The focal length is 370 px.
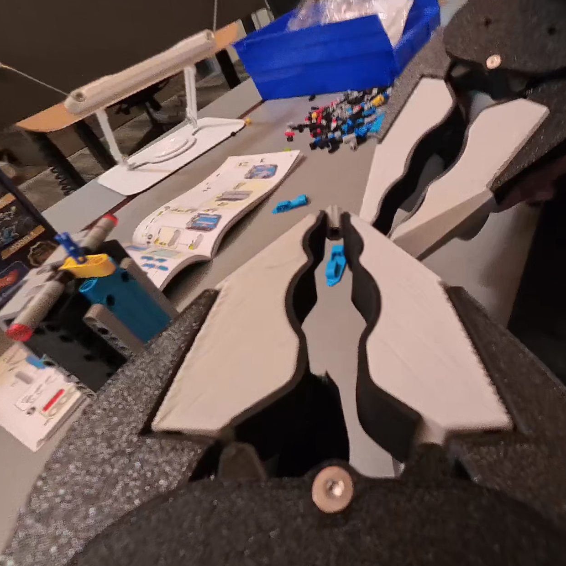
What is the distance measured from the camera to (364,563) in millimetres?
47

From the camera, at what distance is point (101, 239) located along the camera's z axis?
0.21 meters

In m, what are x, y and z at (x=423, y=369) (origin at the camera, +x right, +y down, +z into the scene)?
(0.029, 0.017, 0.072)

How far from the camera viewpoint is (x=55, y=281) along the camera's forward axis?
0.599 feet

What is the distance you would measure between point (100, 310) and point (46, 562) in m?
0.14

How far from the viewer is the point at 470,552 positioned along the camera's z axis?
46mm

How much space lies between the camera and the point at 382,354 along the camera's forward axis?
76 millimetres

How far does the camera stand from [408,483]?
0.05 meters

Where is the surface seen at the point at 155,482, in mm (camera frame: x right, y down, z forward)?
(-18, 29, 62)

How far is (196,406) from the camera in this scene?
0.07 metres

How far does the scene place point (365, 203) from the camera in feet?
0.55

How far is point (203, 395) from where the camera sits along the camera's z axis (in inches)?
2.90

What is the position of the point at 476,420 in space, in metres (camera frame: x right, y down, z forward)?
(0.034, 0.024, 0.062)
